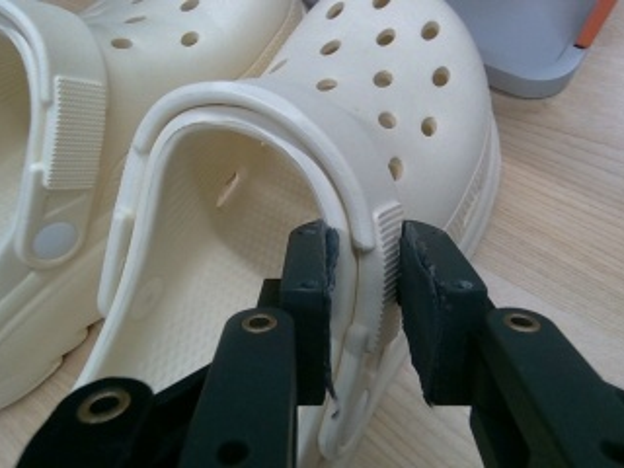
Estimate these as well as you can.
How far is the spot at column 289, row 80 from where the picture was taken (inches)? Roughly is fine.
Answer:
6 inches.
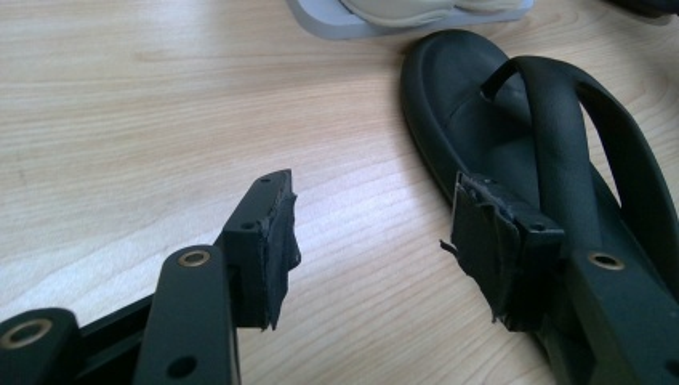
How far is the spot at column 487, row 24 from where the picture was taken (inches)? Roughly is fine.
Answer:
12 inches.
